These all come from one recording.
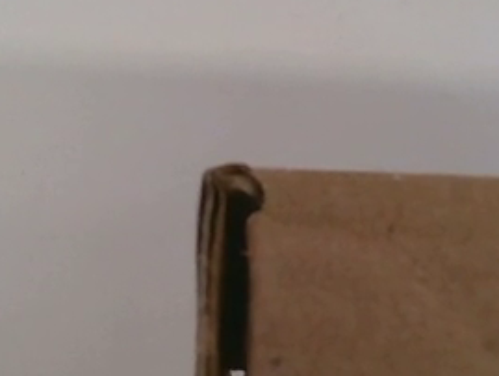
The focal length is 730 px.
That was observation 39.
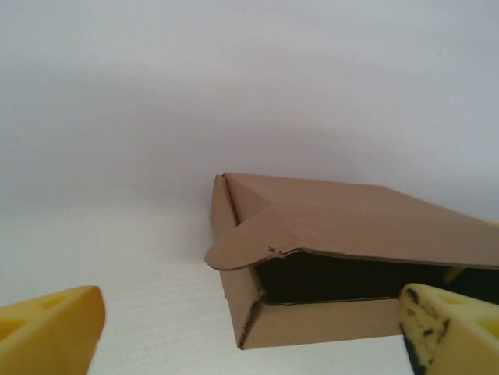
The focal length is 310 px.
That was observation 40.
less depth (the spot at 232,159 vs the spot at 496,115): The spot at 232,159.
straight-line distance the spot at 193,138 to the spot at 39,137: 4.1 inches.
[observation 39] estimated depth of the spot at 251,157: 11.5 inches.
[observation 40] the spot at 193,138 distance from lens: 9.5 inches.
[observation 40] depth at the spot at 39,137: 8.1 inches.
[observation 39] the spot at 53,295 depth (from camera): 9.5 inches.
